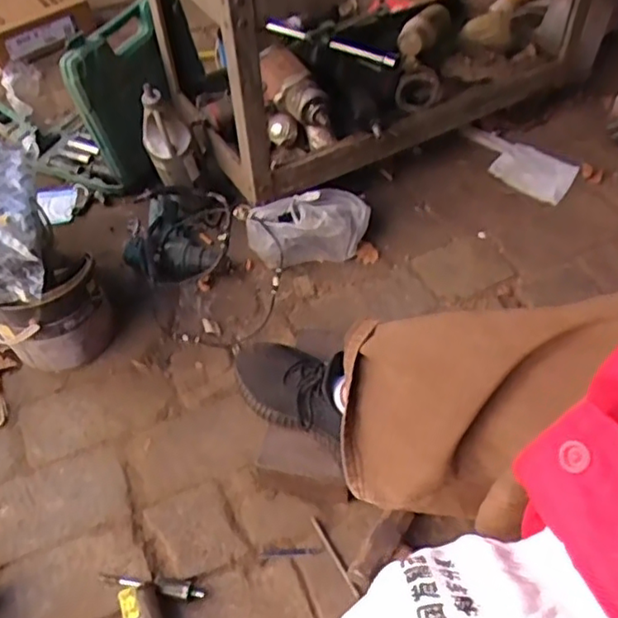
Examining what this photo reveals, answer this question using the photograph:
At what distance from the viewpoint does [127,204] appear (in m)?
1.081

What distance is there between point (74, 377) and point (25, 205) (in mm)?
249

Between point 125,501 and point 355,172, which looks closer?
point 125,501

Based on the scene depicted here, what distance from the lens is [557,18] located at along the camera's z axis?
1.203 meters

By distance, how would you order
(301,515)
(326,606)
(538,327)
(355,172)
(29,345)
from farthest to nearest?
(355,172), (29,345), (301,515), (326,606), (538,327)

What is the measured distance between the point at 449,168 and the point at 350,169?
0.213 metres

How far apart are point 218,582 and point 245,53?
63.0 cm

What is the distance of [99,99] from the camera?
98.7 centimetres

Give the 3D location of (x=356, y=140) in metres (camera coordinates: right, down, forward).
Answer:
(0.073, -0.260, 0.972)

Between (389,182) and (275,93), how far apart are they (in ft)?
0.784

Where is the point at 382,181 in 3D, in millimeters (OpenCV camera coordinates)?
(122, -214, 1054)

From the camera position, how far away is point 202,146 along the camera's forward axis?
1.025m

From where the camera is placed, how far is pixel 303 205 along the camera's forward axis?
3.154 ft

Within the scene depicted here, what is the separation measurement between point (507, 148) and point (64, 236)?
2.668 ft

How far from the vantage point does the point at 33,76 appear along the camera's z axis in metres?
1.281

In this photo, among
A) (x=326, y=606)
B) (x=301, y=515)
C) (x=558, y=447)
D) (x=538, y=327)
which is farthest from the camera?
(x=301, y=515)

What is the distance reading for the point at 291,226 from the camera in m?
0.958

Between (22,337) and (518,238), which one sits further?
(518,238)

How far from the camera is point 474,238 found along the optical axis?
1.039 meters

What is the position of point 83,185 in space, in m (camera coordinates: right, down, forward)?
(-0.396, -0.217, 1.106)

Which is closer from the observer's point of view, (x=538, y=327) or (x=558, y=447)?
(x=558, y=447)

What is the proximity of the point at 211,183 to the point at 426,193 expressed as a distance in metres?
0.364

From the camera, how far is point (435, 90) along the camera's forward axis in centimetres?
102.3
